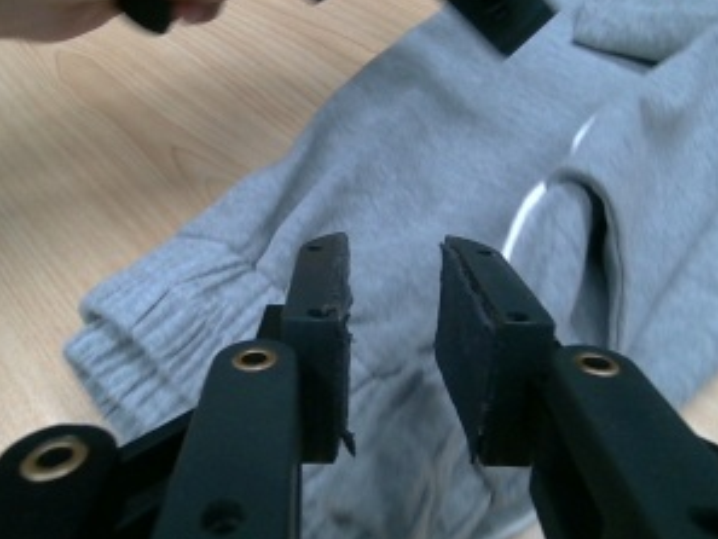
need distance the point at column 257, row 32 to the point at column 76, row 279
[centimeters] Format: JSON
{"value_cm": 19.0}
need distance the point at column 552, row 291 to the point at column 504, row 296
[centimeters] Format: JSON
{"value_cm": 9.3}
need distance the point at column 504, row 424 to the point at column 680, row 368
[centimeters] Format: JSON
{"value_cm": 13.2}
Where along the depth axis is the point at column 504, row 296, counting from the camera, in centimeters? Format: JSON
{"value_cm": 8.2}
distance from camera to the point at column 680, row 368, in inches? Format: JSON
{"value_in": 7.0}
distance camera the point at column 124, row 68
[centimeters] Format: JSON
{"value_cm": 29.9}
